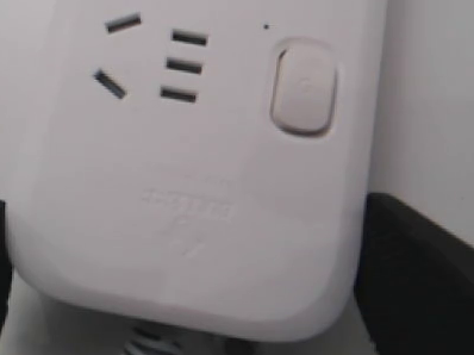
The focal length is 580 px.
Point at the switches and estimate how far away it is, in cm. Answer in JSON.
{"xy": [305, 86], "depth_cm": 11.6}
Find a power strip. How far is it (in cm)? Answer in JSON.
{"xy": [204, 147], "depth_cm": 11.2}
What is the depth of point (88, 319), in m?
0.138
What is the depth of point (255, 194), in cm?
11.0
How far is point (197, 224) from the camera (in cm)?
10.8
